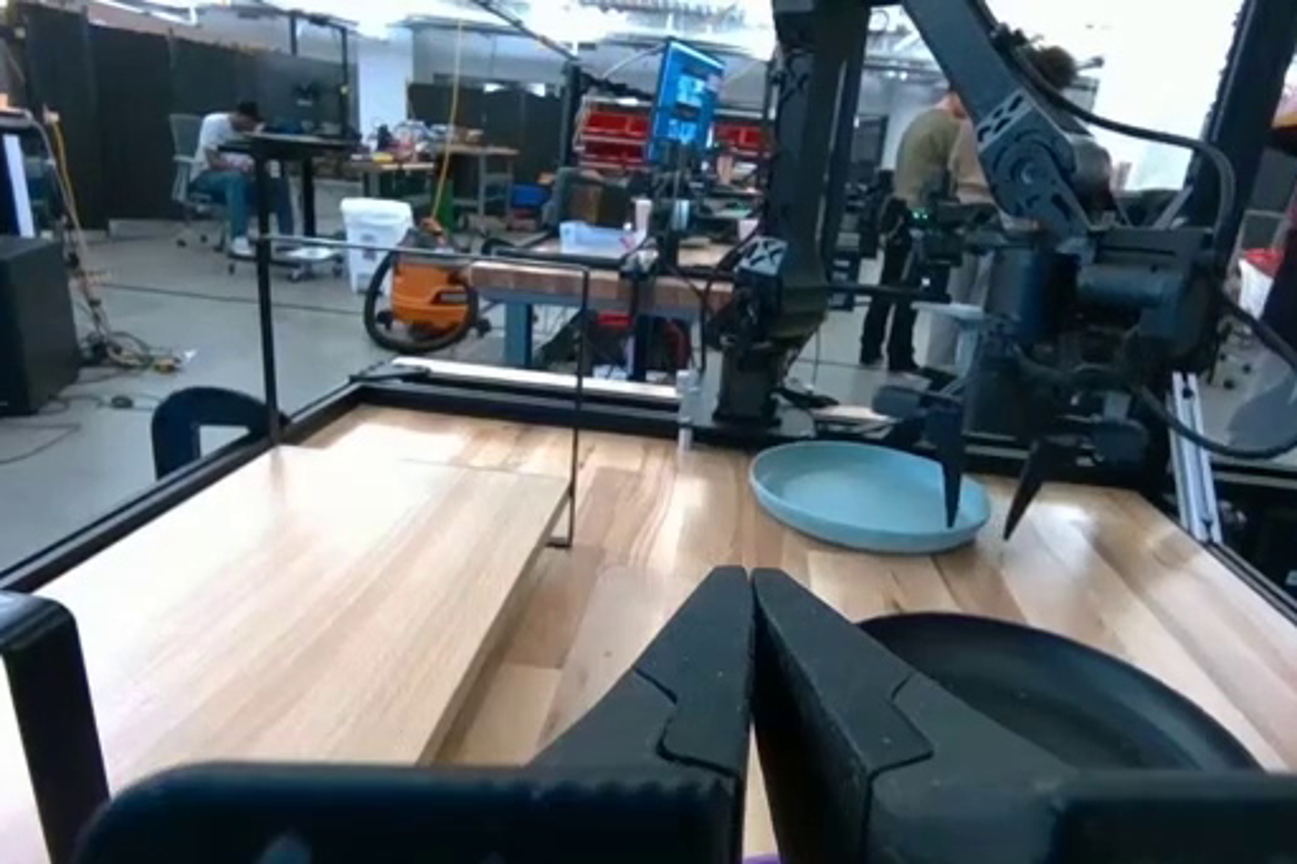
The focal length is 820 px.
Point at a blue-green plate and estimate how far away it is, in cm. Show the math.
Location: (867, 492)
Opposite edges: (751, 476), (986, 519)
Apparent span = √((986 − 751)² + (519 − 476)²) = 239 px
Actual span ≈ 18.1 cm
Distance from the camera = focal length × actual span ÷ apparent span = 820 × 18.1 ÷ 239 = 62.1 cm
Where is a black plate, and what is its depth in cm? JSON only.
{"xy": [1057, 713], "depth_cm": 40.6}
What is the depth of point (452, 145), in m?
4.471
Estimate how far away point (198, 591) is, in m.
0.367
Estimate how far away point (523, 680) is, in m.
0.404
